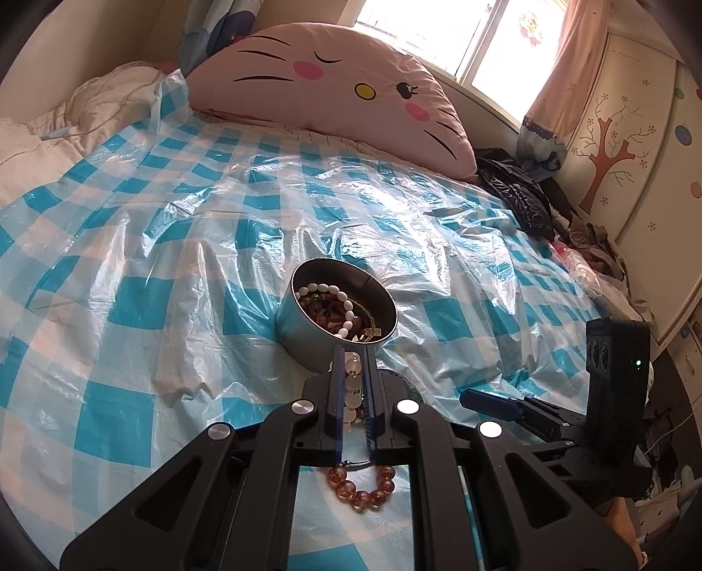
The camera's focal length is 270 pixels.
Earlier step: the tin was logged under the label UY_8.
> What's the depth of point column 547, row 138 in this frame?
about 96.7cm
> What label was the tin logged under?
The tin was logged under the label UY_8.
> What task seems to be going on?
The gripper seems to be moving beaded bracelets into or out of a metal tin.
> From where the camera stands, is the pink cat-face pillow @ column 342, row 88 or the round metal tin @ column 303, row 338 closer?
the round metal tin
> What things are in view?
Bead bracelets, metal tin, checkered plastic sheet, pink pillow, window, curtains, gripper
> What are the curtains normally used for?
Covering a window to block light
